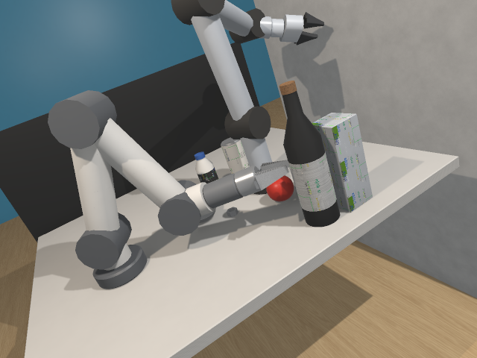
- Camera distance of the can at column 234, row 154, in cm? Return JSON.
- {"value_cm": 105.3}
- Camera distance of the box at column 345, row 159, in cm? Return JSON.
- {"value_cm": 69.1}
- Camera distance of the bottle at column 205, row 168, in cm? Return JSON.
- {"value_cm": 100.0}
